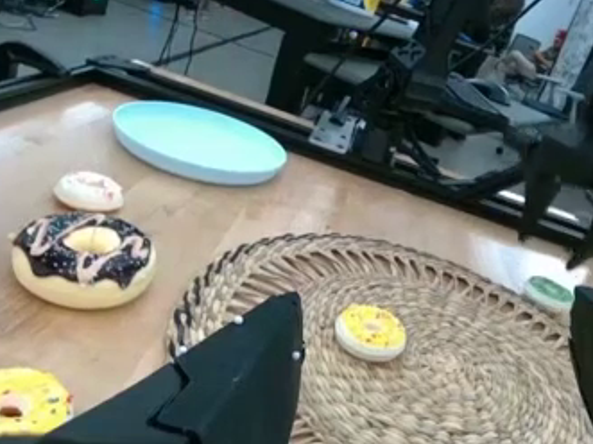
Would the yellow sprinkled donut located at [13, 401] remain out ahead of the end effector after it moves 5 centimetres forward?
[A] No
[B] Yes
B
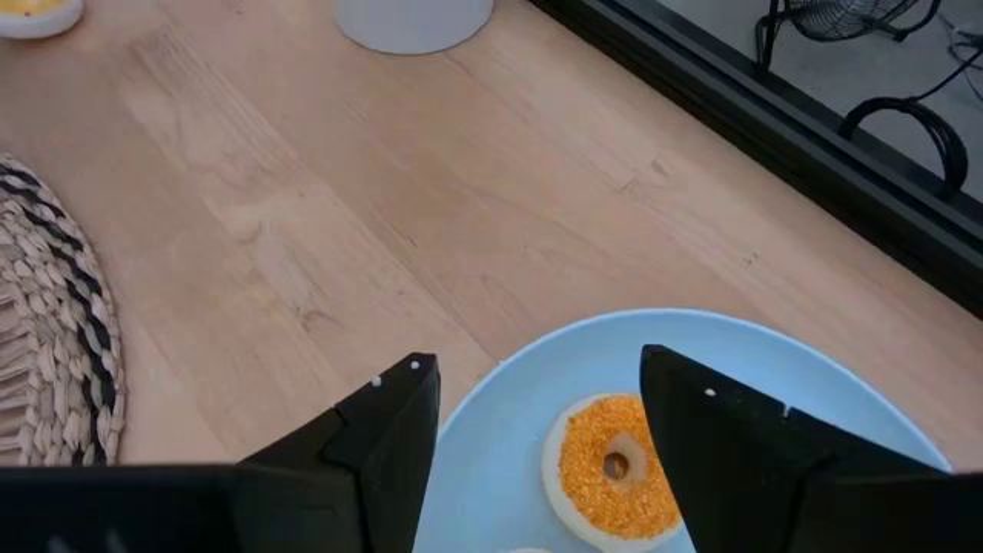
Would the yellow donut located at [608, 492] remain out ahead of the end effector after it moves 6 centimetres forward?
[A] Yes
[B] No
B
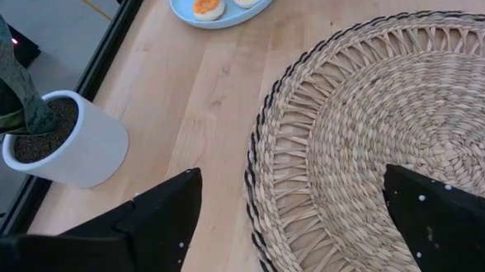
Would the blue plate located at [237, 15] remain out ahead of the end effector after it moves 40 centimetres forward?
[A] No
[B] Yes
A
